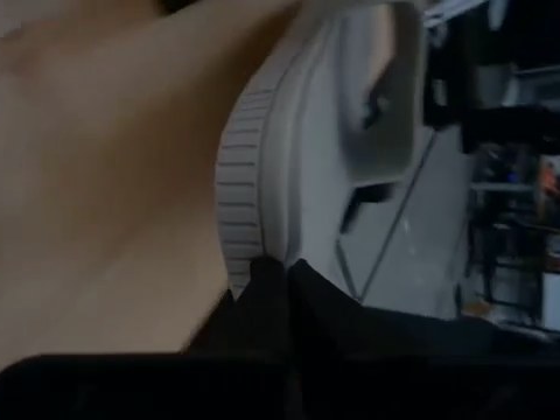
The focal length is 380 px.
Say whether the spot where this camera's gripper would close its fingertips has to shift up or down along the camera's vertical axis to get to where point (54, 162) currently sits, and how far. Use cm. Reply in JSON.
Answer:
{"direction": "up", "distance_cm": 3.8}

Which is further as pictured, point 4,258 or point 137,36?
point 137,36

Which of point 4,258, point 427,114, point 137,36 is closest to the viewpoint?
point 4,258

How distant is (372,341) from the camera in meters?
0.062

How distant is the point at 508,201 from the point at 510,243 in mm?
490

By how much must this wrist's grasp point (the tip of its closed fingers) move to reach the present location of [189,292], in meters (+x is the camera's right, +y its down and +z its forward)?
(-0.048, 0.023, 0.083)

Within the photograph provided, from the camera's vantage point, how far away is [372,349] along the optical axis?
2.36 inches

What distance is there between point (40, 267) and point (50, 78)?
0.069 meters

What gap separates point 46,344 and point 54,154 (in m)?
0.071

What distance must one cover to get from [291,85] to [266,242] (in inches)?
1.98

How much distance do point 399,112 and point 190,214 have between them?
0.451 ft

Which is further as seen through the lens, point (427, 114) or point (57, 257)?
point (427, 114)

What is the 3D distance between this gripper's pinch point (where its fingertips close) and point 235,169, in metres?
0.034

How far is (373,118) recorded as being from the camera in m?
0.231

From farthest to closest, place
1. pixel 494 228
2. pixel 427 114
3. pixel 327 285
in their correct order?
pixel 494 228 > pixel 427 114 > pixel 327 285

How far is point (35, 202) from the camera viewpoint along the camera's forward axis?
0.420ft

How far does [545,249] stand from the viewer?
4345 mm

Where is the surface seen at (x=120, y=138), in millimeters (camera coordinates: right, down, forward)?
(-68, -31, 156)

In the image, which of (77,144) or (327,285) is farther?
(77,144)

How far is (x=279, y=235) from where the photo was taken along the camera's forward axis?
104mm

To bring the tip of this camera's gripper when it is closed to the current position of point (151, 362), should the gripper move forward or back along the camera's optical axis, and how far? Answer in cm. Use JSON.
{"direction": "back", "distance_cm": 7.6}

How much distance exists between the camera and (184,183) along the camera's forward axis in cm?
18.7

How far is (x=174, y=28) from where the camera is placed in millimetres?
176

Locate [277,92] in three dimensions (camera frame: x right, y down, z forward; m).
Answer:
(-0.001, -0.036, 0.117)

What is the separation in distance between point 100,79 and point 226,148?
0.255 feet

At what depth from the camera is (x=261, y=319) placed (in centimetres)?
6.8

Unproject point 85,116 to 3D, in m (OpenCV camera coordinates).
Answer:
(-0.076, -0.037, 0.142)
